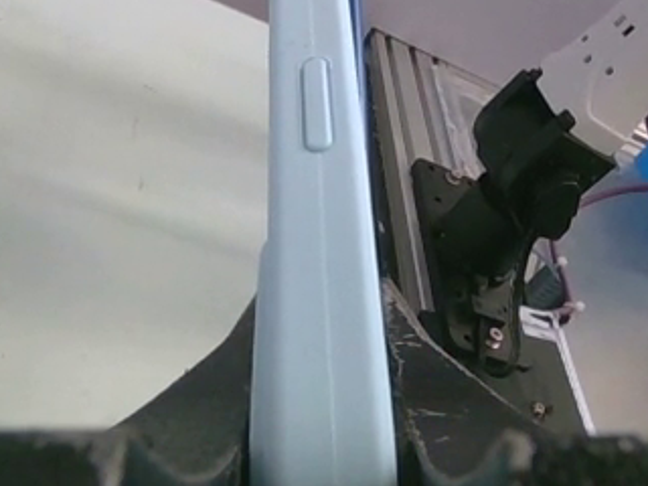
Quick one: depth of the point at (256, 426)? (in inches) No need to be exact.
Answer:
The point at (256, 426) is at a depth of 3 inches.
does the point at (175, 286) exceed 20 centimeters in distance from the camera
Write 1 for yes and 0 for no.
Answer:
1
